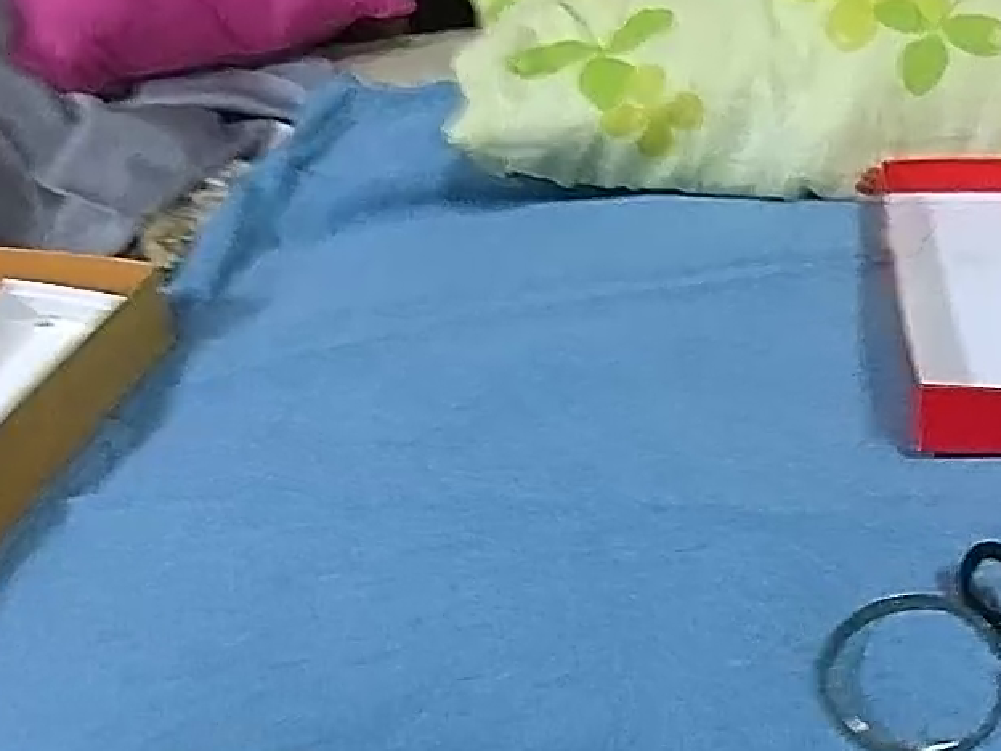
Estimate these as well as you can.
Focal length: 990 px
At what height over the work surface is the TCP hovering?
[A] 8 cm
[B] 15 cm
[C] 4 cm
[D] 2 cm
B

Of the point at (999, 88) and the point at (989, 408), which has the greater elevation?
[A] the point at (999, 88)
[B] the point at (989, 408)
A

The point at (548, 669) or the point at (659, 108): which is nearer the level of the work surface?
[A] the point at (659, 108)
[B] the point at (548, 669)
B

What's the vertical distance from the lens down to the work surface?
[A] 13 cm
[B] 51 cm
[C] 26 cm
C

